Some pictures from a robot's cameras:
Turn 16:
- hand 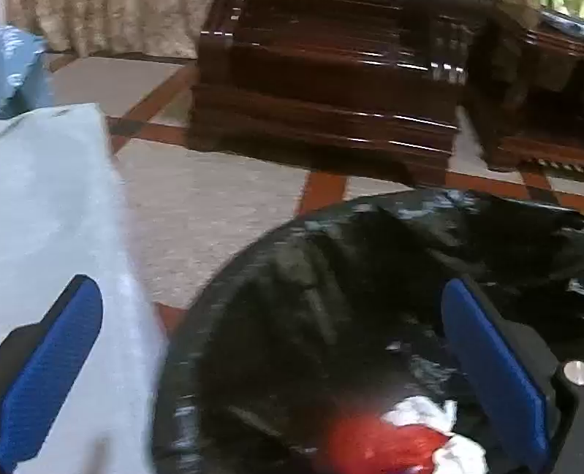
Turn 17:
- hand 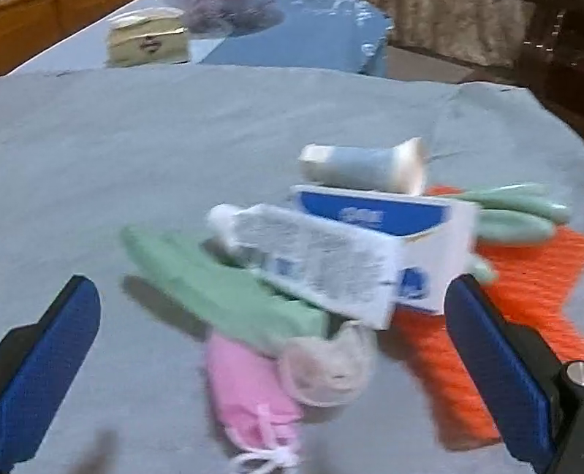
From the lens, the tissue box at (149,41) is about 56.4 cm away.
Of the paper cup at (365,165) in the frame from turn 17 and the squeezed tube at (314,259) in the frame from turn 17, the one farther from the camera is the paper cup.
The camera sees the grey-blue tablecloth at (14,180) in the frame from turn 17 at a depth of 37.4 cm.
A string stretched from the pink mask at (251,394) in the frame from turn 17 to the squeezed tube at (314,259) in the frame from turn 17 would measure 8.3 cm.
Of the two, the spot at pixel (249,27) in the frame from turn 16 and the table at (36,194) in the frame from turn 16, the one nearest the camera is the table at (36,194) in the frame from turn 16.
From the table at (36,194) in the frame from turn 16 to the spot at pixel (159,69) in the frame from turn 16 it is 179.3 cm.
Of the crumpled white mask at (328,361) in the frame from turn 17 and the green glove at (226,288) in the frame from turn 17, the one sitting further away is the green glove.
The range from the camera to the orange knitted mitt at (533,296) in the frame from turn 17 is 22.1 cm.
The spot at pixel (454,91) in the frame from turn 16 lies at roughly 112.7 cm from the camera.
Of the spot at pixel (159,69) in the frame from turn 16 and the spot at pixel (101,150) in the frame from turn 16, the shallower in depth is the spot at pixel (101,150) in the frame from turn 16.
